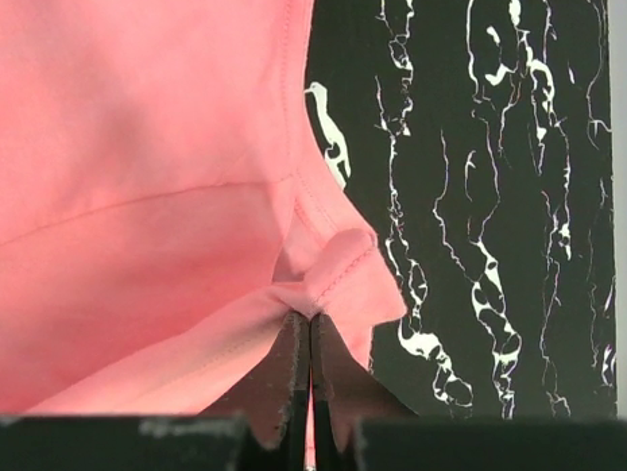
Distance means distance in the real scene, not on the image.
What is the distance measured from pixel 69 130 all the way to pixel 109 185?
0.023 metres

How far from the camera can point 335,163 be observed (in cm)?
24.5

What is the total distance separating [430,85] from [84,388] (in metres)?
0.204

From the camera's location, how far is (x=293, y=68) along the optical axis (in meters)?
0.213

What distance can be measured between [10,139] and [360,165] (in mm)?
145

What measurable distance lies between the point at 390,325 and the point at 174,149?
0.480 feet

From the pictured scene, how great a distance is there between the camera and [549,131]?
1.028ft

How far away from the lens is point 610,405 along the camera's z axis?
1.361ft

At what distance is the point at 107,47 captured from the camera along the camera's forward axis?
18.5 cm

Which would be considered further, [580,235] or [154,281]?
[580,235]

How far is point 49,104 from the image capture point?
0.592 feet

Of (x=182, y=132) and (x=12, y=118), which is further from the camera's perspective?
(x=182, y=132)

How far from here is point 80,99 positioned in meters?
0.185

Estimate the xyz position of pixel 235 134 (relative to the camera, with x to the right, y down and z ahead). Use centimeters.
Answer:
(-3.1, -4.0, 21.3)

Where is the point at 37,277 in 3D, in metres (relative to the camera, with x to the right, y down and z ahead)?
(-0.099, 0.015, 0.188)

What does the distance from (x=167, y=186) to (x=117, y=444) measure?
0.593 ft

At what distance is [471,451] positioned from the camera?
32 mm

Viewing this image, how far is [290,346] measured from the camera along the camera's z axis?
0.115 metres

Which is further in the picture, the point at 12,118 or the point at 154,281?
the point at 154,281

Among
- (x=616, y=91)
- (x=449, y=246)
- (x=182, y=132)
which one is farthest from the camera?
(x=616, y=91)

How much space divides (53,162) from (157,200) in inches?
1.50

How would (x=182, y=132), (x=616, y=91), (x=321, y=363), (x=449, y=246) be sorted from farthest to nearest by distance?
(x=616, y=91) > (x=449, y=246) > (x=182, y=132) > (x=321, y=363)

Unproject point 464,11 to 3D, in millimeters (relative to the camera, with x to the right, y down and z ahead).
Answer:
(75, -111, 265)
